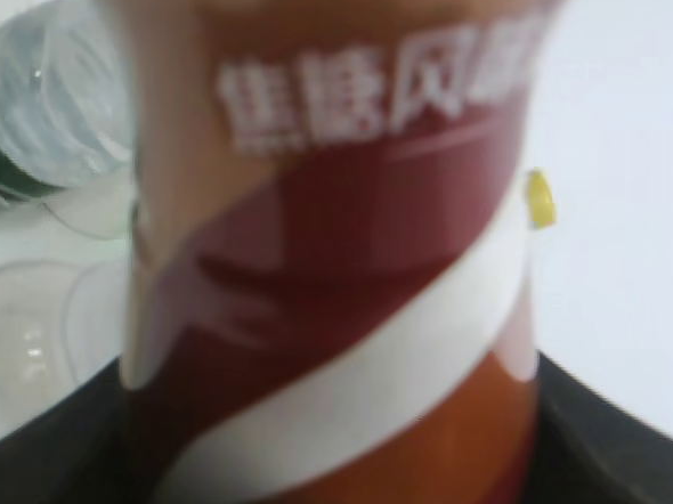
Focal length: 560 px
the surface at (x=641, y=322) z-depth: 353 mm
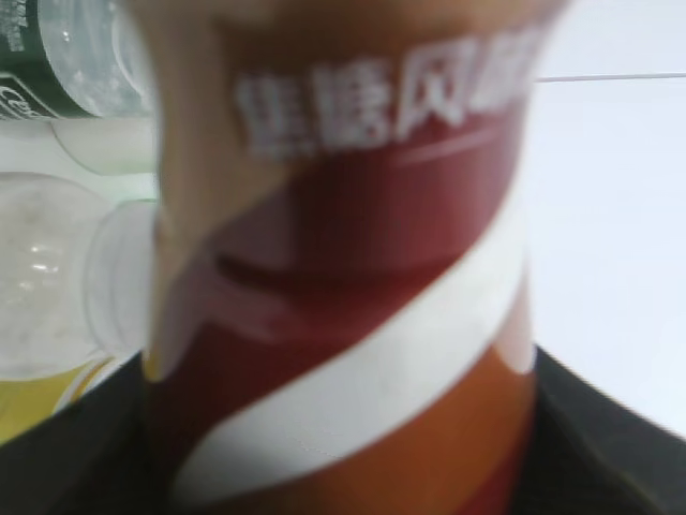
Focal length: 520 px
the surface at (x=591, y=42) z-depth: 393 mm
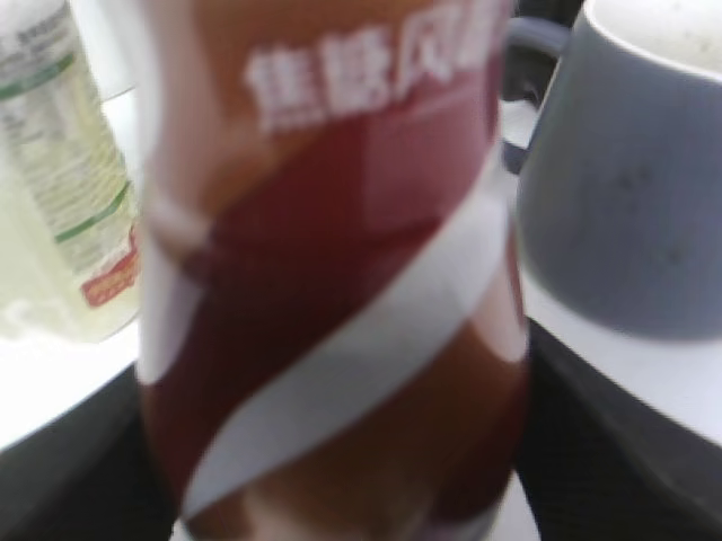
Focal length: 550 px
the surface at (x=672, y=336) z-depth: 154 mm
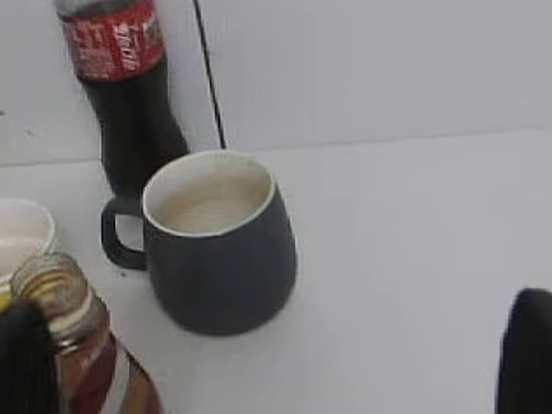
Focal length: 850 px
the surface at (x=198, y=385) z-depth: 477 mm
